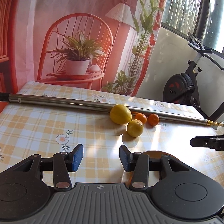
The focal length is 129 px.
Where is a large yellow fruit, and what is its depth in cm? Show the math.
Location: (121, 114)
Opposite edges: (110, 119), (130, 110)
Size in pixels = √((130 − 110)² + (119 − 110)²) = 22 px
True size ≈ 6.0 cm
Depth = focal length × true size ÷ size in pixels = 129 × 6.0 ÷ 22 = 35.2 cm
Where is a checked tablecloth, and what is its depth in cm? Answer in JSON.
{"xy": [34, 131], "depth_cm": 28.5}
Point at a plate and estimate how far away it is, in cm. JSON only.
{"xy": [124, 176], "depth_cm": 21.8}
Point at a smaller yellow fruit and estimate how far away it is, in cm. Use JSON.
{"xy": [135, 128], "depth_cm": 32.4}
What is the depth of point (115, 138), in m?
0.33
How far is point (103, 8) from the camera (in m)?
0.47
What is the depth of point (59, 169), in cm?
7.4
